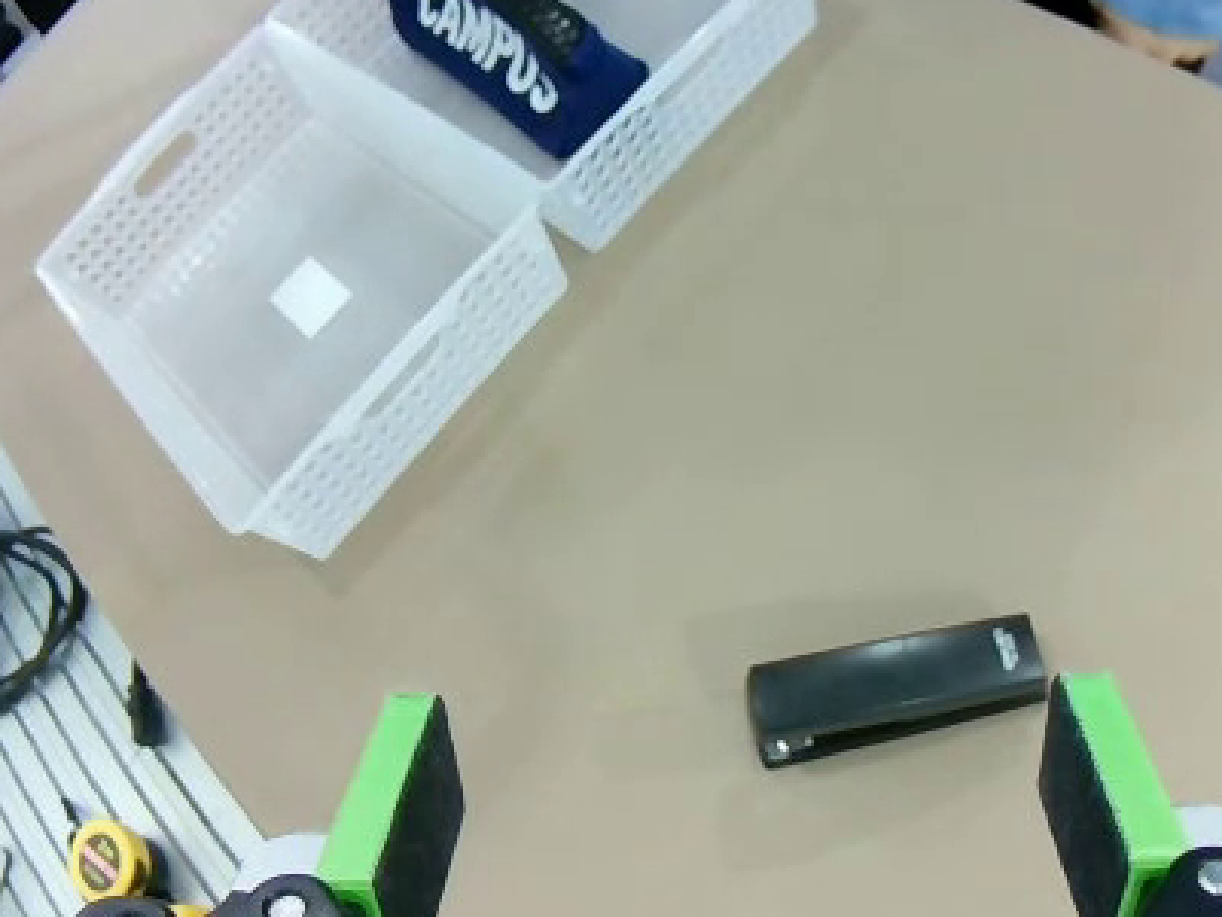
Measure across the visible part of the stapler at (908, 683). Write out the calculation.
Actual span ≈ 11.3 cm
Edges: (747, 720), (1039, 655)
Apparent span = √((1039 − 747)² + (720 − 655)²) = 299 px
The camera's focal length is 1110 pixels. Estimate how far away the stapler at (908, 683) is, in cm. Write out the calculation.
Distance = focal length × actual span / apparent span = 1110 × 11.3 / 299 = 41.9 cm
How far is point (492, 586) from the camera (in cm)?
50.6
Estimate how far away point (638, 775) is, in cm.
45.0
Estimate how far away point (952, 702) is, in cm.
40.0
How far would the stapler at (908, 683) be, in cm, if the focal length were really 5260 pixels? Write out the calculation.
Distance = focal length × actual span / apparent span = 5260 × 11.3 / 299 = 198.8 cm
